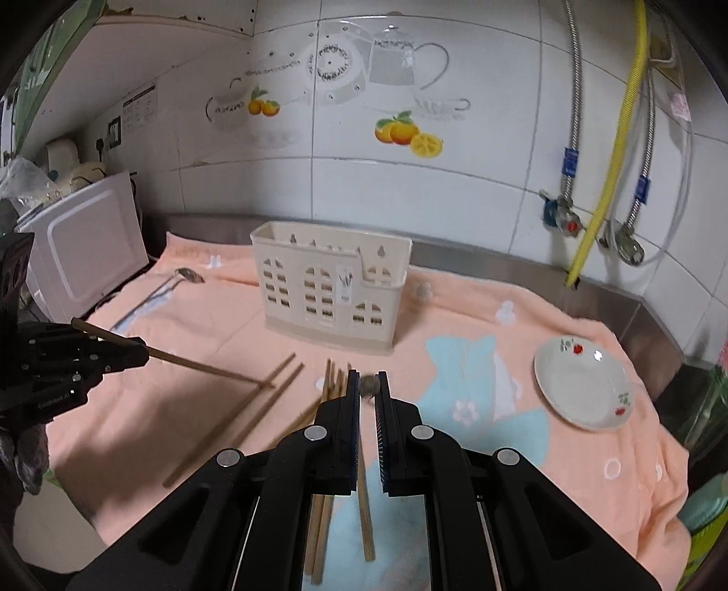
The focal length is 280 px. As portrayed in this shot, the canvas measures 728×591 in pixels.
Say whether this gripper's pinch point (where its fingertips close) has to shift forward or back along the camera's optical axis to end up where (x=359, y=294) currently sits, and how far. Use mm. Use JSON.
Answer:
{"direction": "forward", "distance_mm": 193}

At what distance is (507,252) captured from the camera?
0.395m

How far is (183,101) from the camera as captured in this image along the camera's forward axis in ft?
1.169

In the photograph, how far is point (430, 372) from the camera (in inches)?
13.78

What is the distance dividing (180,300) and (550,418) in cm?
60.6

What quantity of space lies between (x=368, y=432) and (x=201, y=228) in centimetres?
49.9

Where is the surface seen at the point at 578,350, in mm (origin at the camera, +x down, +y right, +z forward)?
(66, 346, 350)

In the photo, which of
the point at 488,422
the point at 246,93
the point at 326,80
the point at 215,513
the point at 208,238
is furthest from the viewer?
the point at 208,238

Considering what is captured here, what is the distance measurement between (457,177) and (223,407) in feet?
1.415

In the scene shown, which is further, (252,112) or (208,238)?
(208,238)

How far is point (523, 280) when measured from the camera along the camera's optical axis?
0.387 m

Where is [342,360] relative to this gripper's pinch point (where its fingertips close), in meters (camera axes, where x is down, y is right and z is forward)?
(0.029, -0.028, 0.229)

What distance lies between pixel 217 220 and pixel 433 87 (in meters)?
0.443

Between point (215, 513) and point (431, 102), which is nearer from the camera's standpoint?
point (215, 513)

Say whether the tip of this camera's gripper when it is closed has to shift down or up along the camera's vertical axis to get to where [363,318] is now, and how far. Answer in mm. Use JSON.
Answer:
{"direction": "up", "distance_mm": 26}

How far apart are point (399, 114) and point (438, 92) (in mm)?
67

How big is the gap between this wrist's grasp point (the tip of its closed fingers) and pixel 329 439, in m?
0.054

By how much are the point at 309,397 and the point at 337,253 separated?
0.164 metres

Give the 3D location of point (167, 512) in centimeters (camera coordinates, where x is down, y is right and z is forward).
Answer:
(4.8, -4.7, 4.1)

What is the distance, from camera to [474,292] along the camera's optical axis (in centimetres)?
41.2

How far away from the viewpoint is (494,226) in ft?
1.245

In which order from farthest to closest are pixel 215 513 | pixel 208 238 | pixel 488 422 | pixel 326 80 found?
pixel 208 238
pixel 326 80
pixel 488 422
pixel 215 513

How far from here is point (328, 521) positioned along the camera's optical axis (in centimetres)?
19.3

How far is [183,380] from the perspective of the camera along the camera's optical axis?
0.301 metres

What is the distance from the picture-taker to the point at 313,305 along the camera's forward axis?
1.137ft

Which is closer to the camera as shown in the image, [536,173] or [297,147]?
[536,173]

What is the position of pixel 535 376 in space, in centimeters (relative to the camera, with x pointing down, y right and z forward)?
(9.6, 24.6, 34.0)
